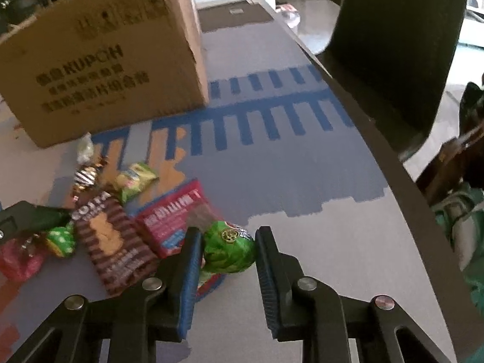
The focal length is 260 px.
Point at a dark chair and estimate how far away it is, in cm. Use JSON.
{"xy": [395, 41], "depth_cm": 47.1}
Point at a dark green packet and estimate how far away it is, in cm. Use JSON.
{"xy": [61, 240], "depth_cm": 16.4}
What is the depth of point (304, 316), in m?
0.067
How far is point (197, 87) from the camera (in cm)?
24.8
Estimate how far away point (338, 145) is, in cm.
20.9
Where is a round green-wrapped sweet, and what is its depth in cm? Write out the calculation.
Position in the image: (227, 249)
Edge pixels: (229, 274), (230, 223)
Apparent size = √((230 - 229)² + (274 - 223)²) = 51 px
Real size ≈ 2.3 cm
Depth = focal length · real size / apparent size = 260 · 2.3 / 51 = 11.7 cm
